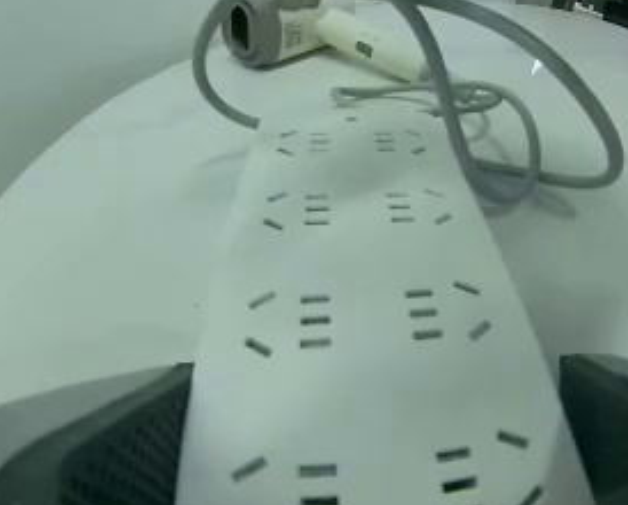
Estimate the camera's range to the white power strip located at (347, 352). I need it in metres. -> 0.087
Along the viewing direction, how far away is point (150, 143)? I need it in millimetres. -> 211
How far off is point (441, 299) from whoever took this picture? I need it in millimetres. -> 93
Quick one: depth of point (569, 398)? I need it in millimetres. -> 78
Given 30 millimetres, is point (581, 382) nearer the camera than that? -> No.
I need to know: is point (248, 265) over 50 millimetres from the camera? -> Yes.
